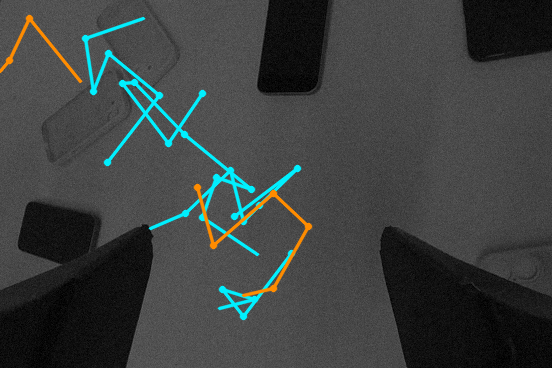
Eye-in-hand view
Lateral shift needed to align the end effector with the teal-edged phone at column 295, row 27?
1.1 inches right, roughly.
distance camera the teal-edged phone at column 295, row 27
The camera is 16.4 inches from the teal-edged phone at column 295, row 27.
